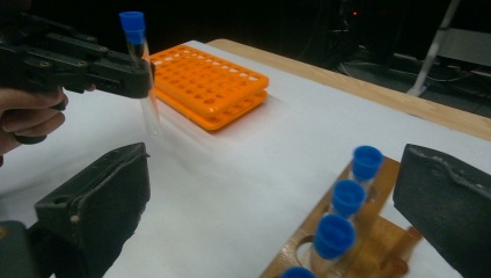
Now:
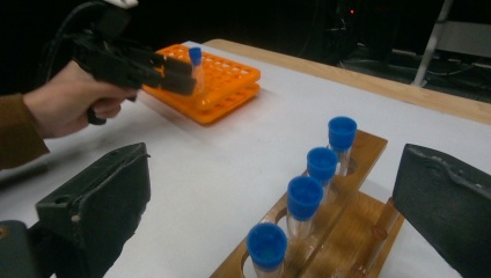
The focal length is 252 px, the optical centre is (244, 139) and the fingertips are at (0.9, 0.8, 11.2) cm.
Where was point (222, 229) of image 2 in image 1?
[232, 245]
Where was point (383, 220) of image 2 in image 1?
[400, 247]
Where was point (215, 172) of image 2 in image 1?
[223, 182]
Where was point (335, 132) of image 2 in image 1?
[360, 163]
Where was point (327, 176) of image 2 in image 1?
[353, 211]
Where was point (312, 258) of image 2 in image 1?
out of view
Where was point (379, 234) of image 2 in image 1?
[399, 267]
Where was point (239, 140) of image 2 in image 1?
[246, 149]
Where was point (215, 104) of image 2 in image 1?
[224, 111]
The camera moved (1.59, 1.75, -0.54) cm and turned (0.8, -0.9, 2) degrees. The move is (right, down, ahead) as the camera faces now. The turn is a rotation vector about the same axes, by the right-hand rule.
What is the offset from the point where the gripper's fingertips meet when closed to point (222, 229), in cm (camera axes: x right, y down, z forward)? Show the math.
Match in image 1: (232, 245)
Lens distortion: small
With the camera's turn undone = (232, 245) rotated by (-0.8, 0.9, -2) degrees = (240, 249)
Disparity in y = 249 - 229 = 20 px
Pixels from centre = 249 - 139 = 110 px
Depth = (focal length * move down - pixels from centre * move ahead) / disparity = (252 * 1.75 - 110 * (-0.54)) / 20 = (441 - (-59.4)) / 20 = 500.4 / 20 = 25.0 cm
Right of the camera = (x - centre x) * depth / focal length = (222 - 244) * 25.0 / 252 = -2.2 cm
Down from the camera = (y - centre y) * depth / focal length = (229 - 139) * 25.0 / 252 = 8.9 cm
Offset = (right, down, depth) - fingertips = (-2.2, 8.9, 25.0) - (0.9, 0.8, 11.2) = (-3.1, 8.1, 13.8) cm
Between the fingers? no
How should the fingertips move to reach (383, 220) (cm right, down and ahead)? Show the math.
Match in image 1: (400, 247)
Lens distortion: small
With the camera's turn undone = (400, 247) rotated by (-0.8, 0.9, -2) degrees = (410, 247)
Disparity in x = 410 - 383 = 27 px
Pixels from centre = 410 - 244 = 166 px
Depth = (focal length * move right - pixels from centre * move ahead) / disparity = (252 * 1.59 - 166 * (-0.54)) / 27 = (400.68 - (-89.64)) / 27 = 490.32 / 27 = 18.2 cm
Right of the camera ~ 10.2 cm
Down from the camera ~ 5.9 cm
Offset = (right, down, depth) - fingertips = (10.2, 5.9, 18.2) - (0.9, 0.8, 11.2) = (9.3, 5.1, 7.0) cm
Between the fingers? no
